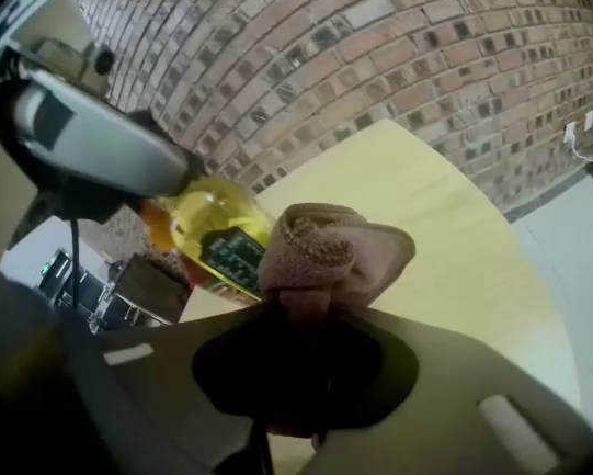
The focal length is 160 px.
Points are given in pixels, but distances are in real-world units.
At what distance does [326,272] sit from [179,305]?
77.99 inches

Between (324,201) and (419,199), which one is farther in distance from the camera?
(324,201)

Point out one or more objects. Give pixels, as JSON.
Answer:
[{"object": "bottle", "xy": [213, 225]}, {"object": "bunched cloth", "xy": [331, 252]}]

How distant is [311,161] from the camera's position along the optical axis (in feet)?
1.490

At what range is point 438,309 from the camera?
90 mm

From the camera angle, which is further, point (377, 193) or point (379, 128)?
point (379, 128)

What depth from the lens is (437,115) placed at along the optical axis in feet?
0.928

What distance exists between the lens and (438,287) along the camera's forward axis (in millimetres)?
98

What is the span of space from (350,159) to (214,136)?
445 millimetres

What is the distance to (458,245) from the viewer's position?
0.329 feet

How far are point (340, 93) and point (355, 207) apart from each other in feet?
1.095

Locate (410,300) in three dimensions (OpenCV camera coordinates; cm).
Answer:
(8.7, 5.1, 10.9)

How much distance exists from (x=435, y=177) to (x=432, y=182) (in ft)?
0.033

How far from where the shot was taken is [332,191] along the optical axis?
28.0cm

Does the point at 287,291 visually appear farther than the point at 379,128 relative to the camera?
No

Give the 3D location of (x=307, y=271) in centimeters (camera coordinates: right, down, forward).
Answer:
(0.6, 1.9, 9.0)

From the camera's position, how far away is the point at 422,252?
0.398 feet

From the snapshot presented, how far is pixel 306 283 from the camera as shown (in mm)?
91
